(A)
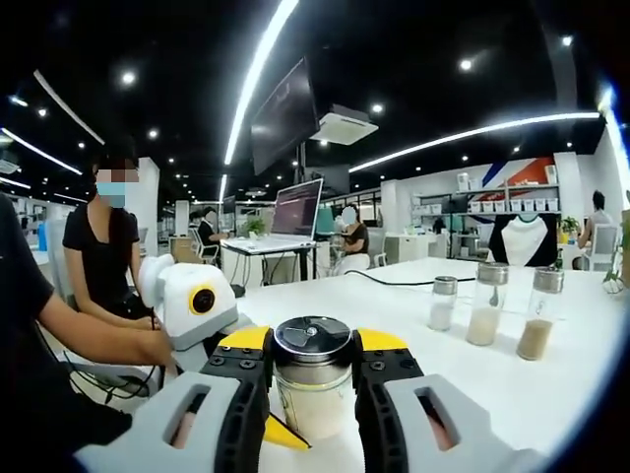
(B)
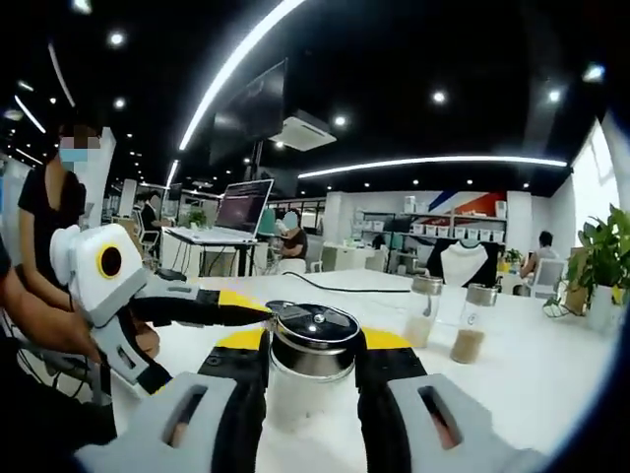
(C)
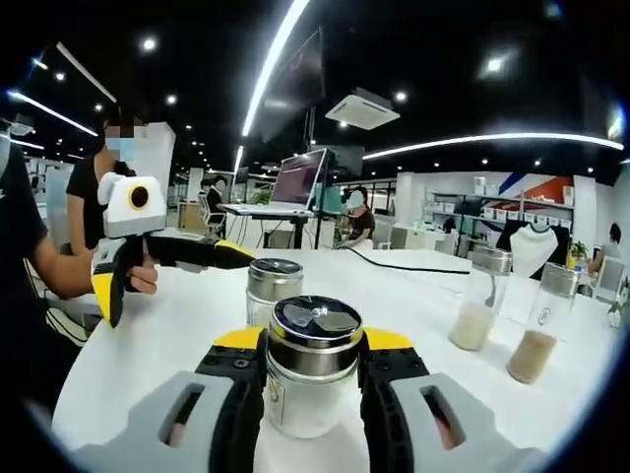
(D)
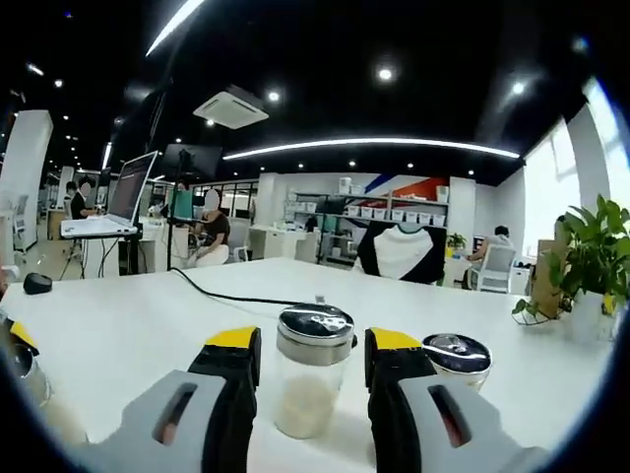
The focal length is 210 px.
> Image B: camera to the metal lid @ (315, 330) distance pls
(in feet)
about 0.3 ft
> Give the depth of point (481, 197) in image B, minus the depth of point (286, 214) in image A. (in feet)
9.2 ft
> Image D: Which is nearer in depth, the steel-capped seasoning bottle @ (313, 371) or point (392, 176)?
the steel-capped seasoning bottle @ (313, 371)
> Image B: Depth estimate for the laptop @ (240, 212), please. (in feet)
about 2.7 ft
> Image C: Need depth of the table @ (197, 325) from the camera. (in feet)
about 0.6 ft
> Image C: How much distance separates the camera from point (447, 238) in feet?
about 10.8 ft
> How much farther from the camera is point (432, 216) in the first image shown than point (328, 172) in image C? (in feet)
9.1 ft
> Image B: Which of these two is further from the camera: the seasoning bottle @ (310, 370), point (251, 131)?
point (251, 131)
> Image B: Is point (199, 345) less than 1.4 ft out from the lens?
yes
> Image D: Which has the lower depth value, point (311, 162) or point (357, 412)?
point (357, 412)
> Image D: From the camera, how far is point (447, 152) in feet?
about 11.7 ft
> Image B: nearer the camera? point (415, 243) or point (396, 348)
point (396, 348)
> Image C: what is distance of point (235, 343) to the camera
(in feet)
about 0.3 ft
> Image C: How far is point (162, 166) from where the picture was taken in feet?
about 12.6 ft
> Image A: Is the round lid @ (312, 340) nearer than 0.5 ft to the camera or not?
yes
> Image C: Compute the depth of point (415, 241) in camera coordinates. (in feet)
about 10.1 ft
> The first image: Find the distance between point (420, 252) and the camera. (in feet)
about 10.3 ft
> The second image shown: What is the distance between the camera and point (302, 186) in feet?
about 19.2 ft
